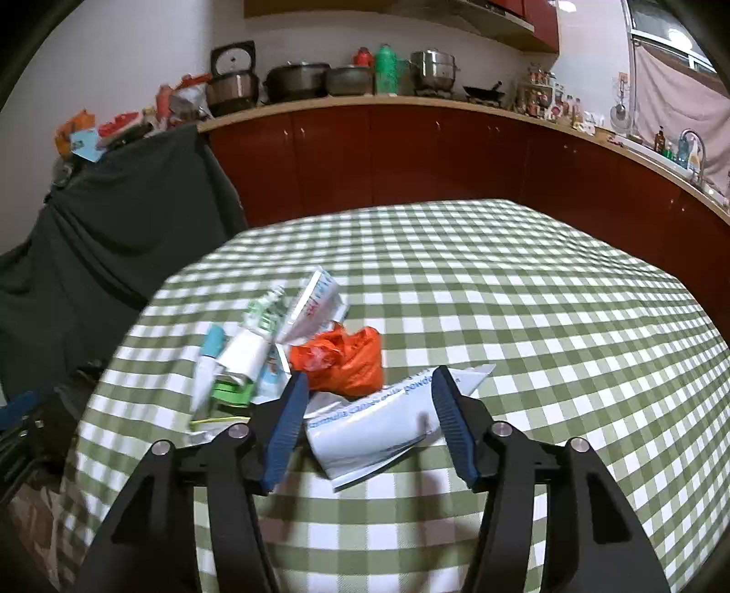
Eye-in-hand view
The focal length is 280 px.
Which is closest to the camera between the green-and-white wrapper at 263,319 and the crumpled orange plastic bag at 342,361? crumpled orange plastic bag
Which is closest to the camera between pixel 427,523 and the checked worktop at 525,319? pixel 427,523
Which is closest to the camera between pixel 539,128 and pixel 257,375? pixel 257,375
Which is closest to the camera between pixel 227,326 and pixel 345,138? pixel 227,326
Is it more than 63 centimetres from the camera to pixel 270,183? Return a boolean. True
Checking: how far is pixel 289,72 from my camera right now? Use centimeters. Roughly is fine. 92
